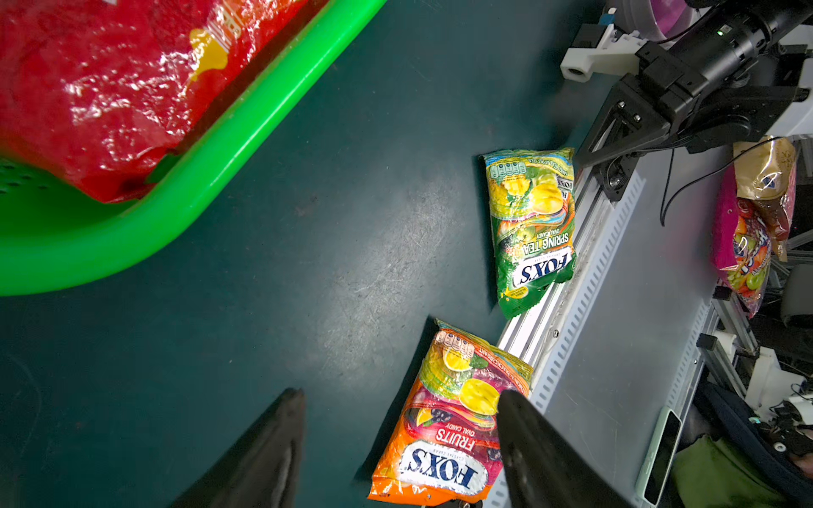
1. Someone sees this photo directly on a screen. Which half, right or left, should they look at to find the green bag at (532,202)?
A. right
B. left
A. right
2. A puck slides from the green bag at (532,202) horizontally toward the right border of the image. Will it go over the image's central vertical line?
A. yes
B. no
B. no
